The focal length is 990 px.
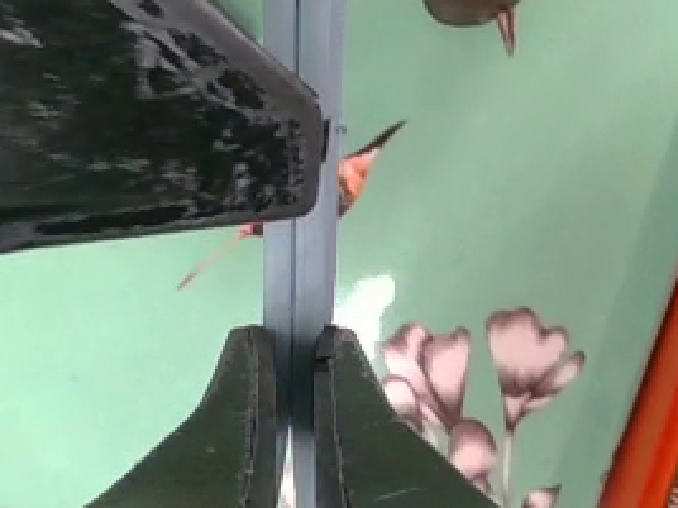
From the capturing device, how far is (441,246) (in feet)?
0.98

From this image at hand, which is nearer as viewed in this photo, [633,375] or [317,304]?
[317,304]

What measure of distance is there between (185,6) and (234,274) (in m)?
0.22

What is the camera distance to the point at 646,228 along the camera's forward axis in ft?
0.95

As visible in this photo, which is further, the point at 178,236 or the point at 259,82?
the point at 178,236

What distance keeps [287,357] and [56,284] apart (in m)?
0.20

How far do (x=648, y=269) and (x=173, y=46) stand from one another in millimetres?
228

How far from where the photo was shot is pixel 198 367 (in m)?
0.30

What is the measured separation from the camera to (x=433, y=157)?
0.982ft

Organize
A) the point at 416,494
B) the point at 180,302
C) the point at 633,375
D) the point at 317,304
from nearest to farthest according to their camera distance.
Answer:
the point at 416,494 < the point at 317,304 < the point at 633,375 < the point at 180,302

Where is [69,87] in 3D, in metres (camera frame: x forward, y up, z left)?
(0.085, 0.015, 0.023)

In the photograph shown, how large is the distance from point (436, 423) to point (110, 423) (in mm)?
101

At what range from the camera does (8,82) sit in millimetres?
83

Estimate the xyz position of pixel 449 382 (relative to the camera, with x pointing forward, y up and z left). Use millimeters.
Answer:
(296, -38, -32)

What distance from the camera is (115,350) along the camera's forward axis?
0.31 metres

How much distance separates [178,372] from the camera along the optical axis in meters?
0.31

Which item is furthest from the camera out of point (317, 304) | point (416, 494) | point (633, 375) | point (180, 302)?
point (180, 302)

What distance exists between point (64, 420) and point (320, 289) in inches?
7.75

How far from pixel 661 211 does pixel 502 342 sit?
0.06 metres

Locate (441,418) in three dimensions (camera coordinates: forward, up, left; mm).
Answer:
(296, -49, -30)

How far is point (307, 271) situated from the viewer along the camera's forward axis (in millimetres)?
136

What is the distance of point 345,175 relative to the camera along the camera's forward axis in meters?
0.30
